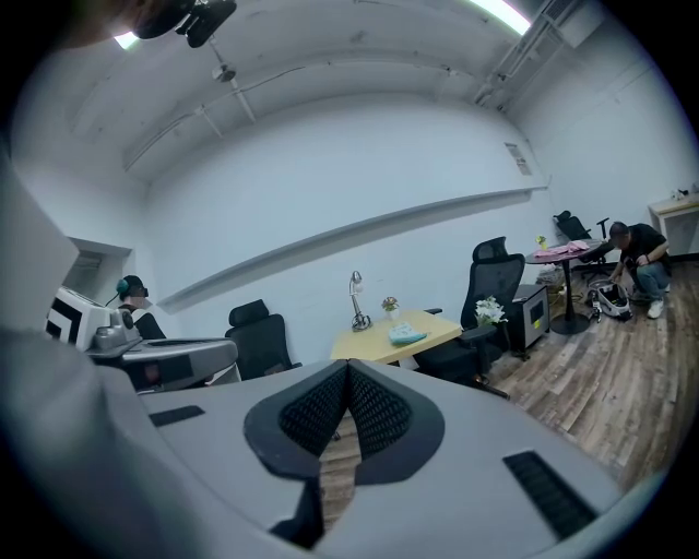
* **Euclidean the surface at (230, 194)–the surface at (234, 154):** 0.52 metres
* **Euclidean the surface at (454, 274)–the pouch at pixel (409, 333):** 1.12 metres
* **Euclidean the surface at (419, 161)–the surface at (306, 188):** 1.11 metres
